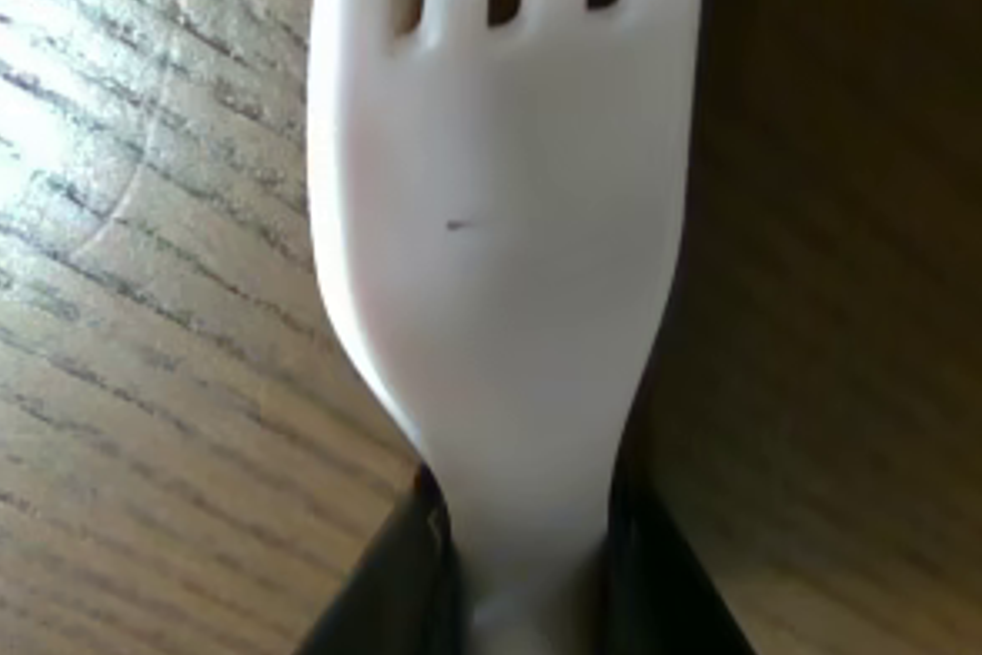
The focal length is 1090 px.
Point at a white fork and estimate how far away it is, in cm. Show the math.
Location: (496, 132)
Opposite edges: (313, 169), (682, 201)
Apparent size = sqrt((682 - 313)**2 + (201 - 169)**2) = 370 px
Real size ~ 2.6 cm
Distance from the camera = focal length * real size / apparent size = 1090 * 2.6 / 370 = 7.7 cm
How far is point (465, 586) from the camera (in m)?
0.092
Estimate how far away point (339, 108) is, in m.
0.073
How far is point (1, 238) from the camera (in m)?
0.082
